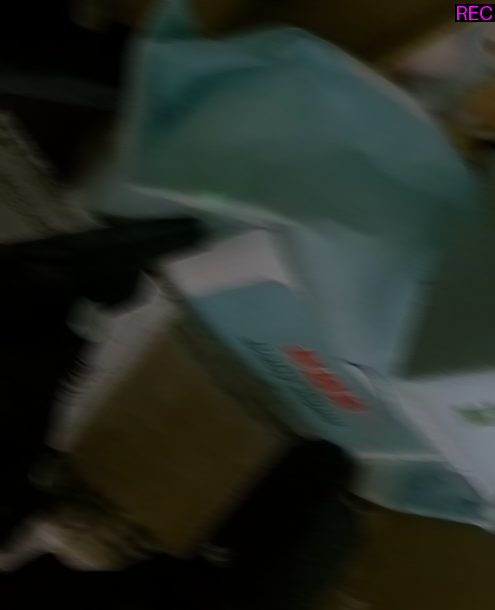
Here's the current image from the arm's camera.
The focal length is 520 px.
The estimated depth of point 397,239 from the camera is 9.2 cm.
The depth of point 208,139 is 9.4 cm.
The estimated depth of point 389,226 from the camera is 9.1 cm.
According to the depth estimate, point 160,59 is 8.9 cm from the camera.
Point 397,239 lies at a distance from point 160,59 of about 5.6 cm.
